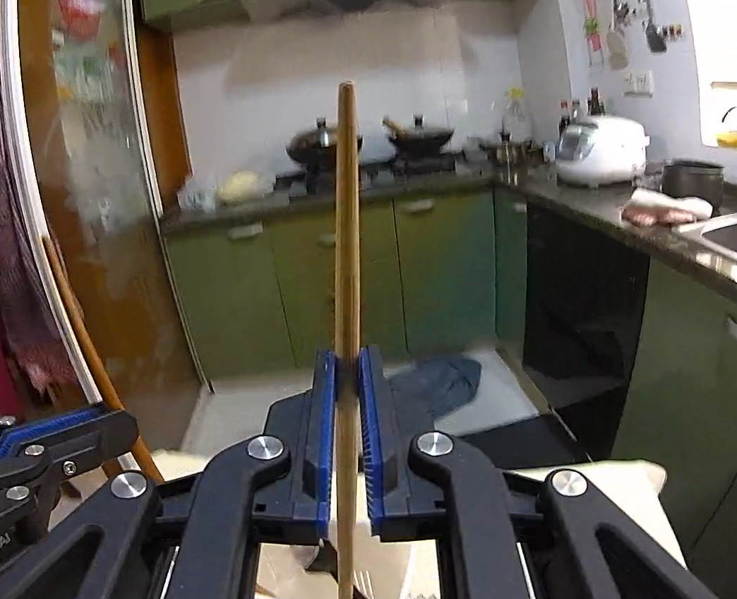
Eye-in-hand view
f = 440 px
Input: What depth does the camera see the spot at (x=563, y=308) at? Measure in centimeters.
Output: Maybe 122.7 centimeters.
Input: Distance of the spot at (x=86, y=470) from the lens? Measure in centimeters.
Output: Depth: 12.2 centimeters.
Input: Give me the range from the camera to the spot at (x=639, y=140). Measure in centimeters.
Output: Approximately 114.5 centimeters.
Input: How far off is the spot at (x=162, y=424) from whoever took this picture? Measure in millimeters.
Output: That's 1327 millimeters.
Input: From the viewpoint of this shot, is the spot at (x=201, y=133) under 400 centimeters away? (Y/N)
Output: Y.
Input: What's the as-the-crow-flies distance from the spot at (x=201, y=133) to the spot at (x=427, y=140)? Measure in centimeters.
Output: The distance is about 107.1 centimeters.
